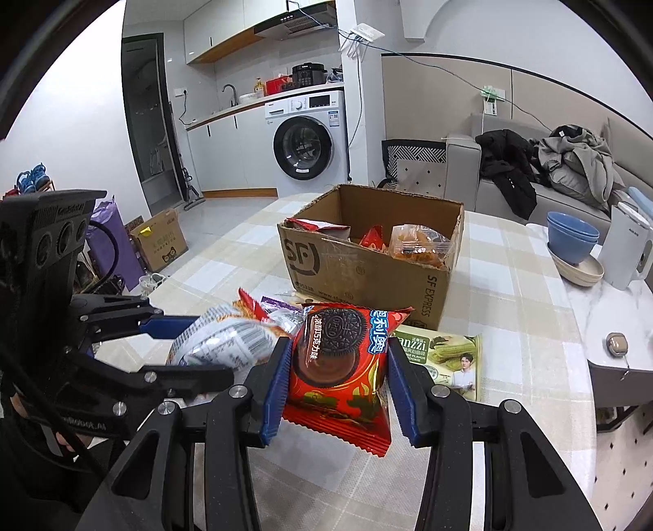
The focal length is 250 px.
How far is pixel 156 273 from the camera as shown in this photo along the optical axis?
1314 millimetres

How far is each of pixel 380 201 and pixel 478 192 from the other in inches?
55.64

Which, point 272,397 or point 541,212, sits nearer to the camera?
point 272,397

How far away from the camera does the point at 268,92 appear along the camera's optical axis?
1.951 meters

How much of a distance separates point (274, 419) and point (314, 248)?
24.8 centimetres

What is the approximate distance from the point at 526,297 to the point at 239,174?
2838 mm

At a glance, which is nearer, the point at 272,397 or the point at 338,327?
the point at 272,397

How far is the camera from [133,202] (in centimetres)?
141.0

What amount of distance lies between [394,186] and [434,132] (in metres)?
0.727

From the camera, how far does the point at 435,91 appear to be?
1.632 metres

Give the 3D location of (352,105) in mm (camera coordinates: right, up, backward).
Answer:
(118, 1411, -1629)

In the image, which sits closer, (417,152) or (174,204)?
(417,152)

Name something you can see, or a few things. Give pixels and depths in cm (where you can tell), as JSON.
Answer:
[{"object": "washing machine", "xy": [310, 143], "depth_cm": 196.6}, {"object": "red Oreo packet", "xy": [339, 364], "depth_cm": 10.2}, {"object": "open cardboard box", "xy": [367, 270], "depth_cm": 27.7}, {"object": "white kettle", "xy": [629, 245]}, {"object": "green wafer packet", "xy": [445, 360], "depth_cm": 23.5}]

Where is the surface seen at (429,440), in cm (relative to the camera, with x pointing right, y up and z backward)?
(2.7, -4.7, -6.1)

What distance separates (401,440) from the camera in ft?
0.660

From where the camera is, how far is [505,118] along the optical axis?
145.7 centimetres

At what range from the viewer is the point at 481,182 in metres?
1.361

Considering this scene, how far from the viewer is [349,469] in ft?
0.595
